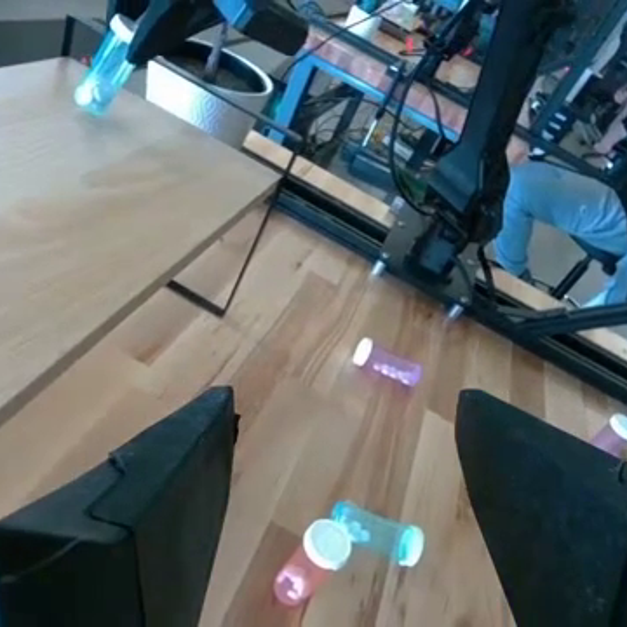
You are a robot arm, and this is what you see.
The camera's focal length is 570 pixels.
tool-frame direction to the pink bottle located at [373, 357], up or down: Down.
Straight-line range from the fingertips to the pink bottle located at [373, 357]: 0.43m.
